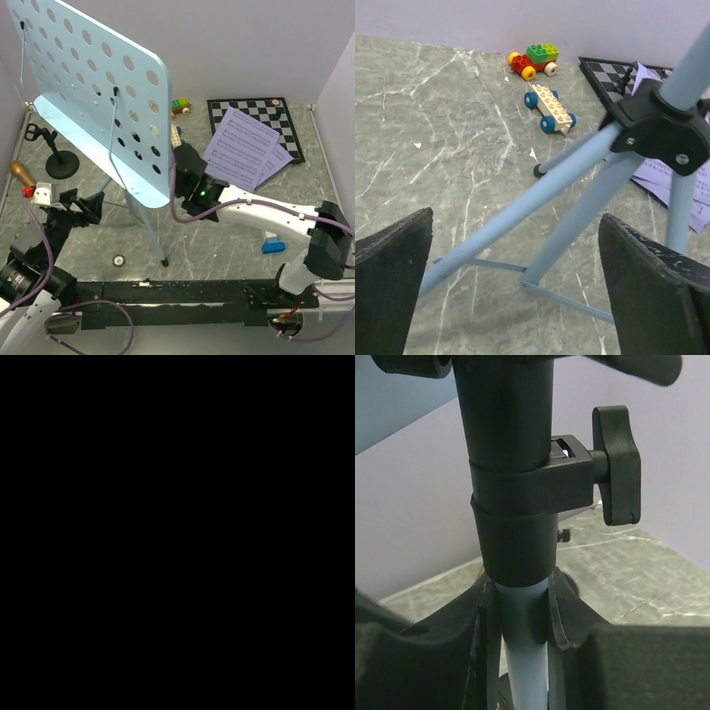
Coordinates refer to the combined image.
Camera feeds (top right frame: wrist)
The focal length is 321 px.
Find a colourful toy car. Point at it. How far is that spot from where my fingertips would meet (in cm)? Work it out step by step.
Where the fingertips would meet: at (515, 217), depth ≈ 14.9 cm
Colourful toy car: at (534, 60), depth ≈ 64.2 cm
Forward = object depth − fingertip depth = 64.2 − 14.9 = 49.3 cm
Right of the fingertips ≈ 1.7 cm
Down from the fingertips ≈ -25.7 cm
Straight-line distance = √(forward² + right² + down²) = √(49.3² + 1.7² + (-25.7)²) = 55.6 cm
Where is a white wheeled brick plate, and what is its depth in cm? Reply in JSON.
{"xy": [552, 110], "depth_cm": 56.2}
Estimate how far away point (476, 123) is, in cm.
52.5
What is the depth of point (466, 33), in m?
0.631
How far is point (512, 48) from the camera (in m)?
0.686
